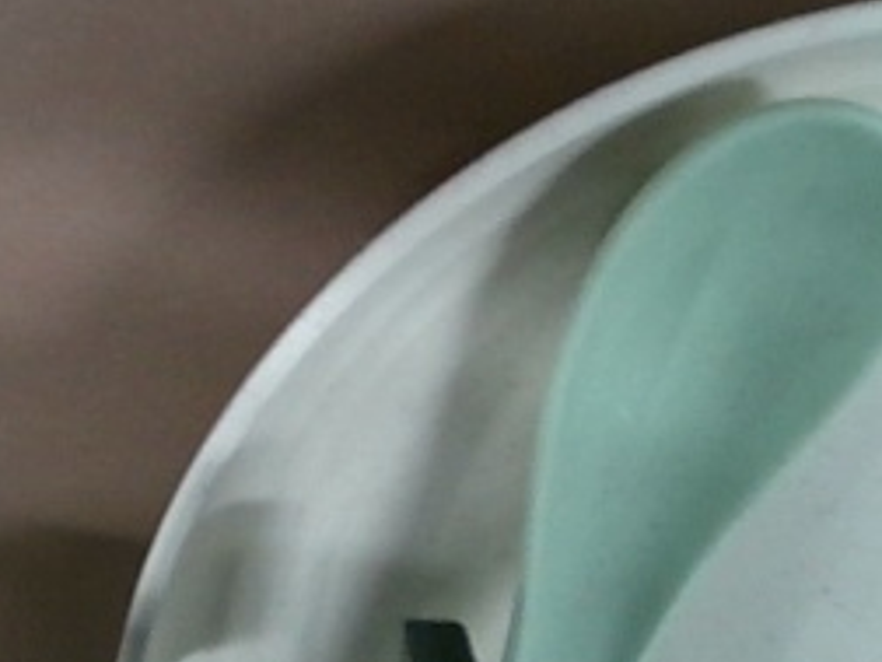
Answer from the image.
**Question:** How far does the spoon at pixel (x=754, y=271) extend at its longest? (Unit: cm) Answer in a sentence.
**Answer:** The real-world length of the spoon at pixel (x=754, y=271) comes to approximately 7.5 centimeters.

